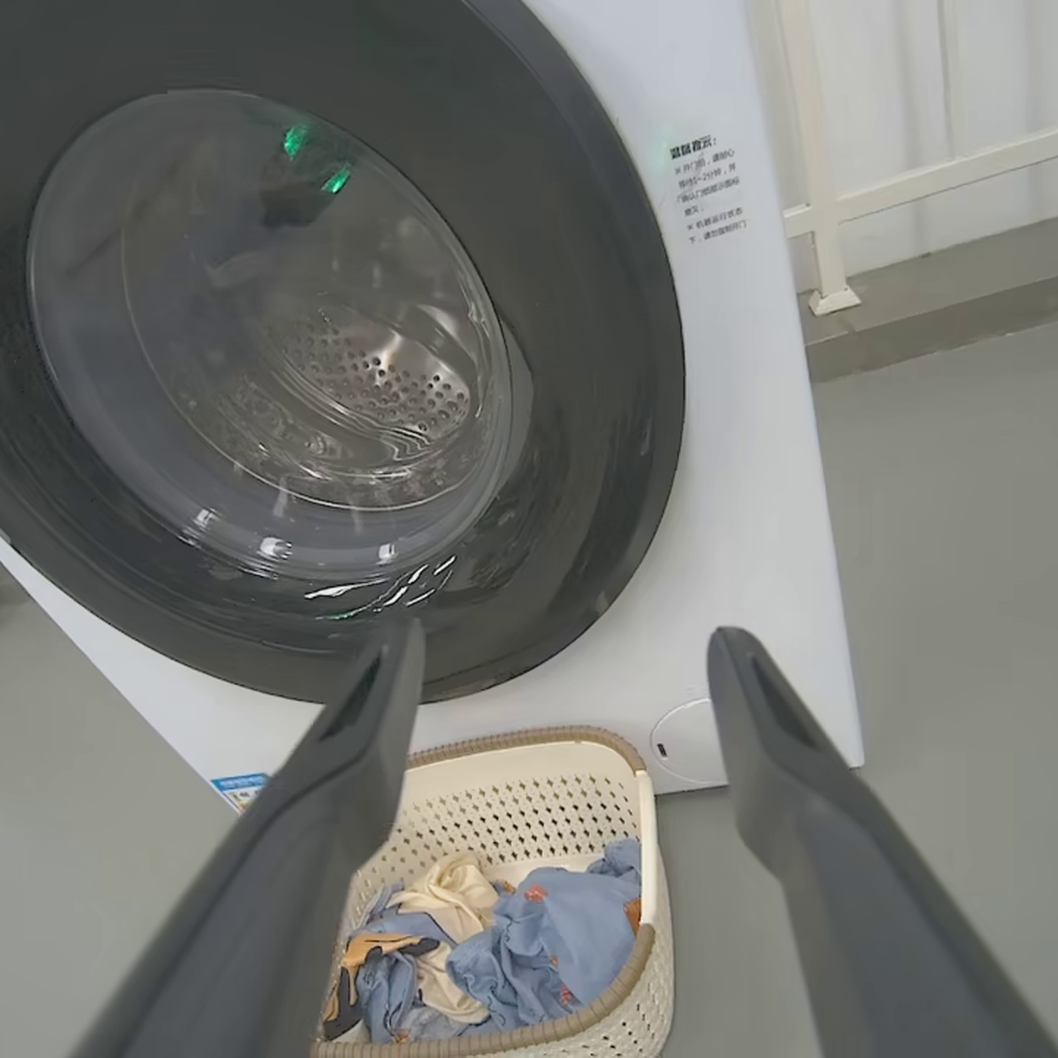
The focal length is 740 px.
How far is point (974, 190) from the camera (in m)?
1.195
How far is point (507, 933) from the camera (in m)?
0.496
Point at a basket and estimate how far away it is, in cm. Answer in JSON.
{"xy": [534, 795], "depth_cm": 59.8}
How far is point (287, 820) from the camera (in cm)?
7.4
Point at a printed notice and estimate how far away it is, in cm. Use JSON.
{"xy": [703, 159], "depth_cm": 34.2}
